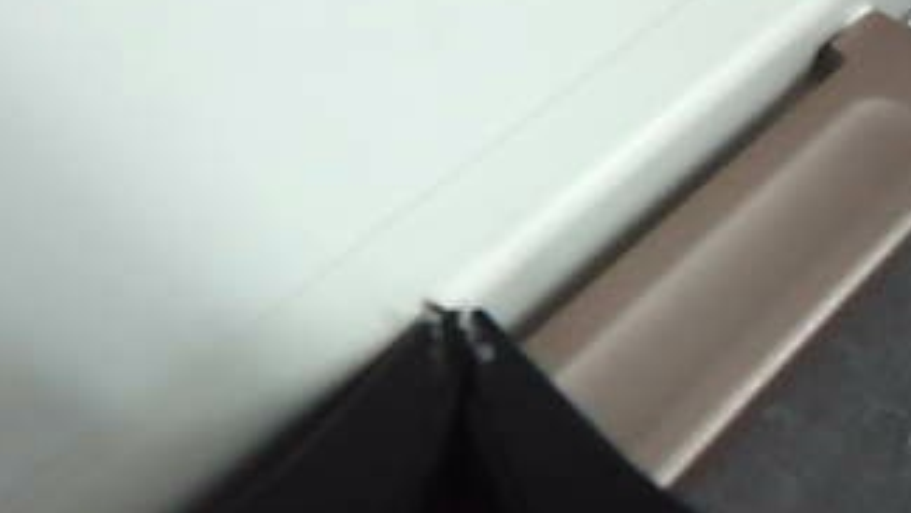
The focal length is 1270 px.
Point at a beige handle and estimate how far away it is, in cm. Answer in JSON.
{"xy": [775, 236], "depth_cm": 16.3}
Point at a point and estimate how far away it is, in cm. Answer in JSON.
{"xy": [461, 334], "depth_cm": 12.2}
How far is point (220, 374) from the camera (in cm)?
12.8
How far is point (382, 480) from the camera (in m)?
0.09
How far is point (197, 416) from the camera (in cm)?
12.5
